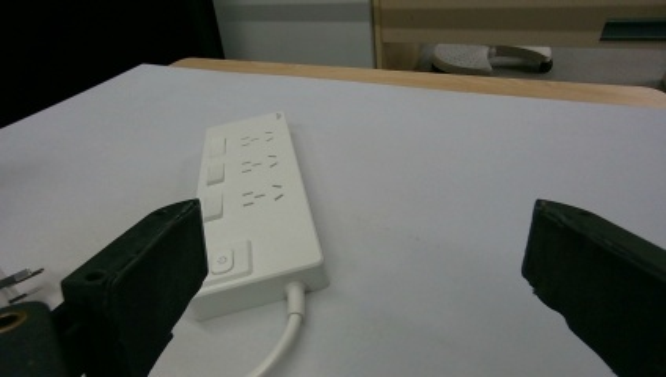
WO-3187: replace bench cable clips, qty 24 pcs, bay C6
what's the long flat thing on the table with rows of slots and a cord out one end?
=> a power strip
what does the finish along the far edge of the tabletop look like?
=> light wood
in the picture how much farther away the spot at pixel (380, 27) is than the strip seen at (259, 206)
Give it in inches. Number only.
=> 47.6
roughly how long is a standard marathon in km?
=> about 42.2 km
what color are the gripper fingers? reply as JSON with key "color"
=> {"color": "black"}
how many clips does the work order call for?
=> 24 pcs
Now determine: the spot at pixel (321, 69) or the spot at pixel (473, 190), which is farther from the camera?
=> spot at pixel (321, 69)
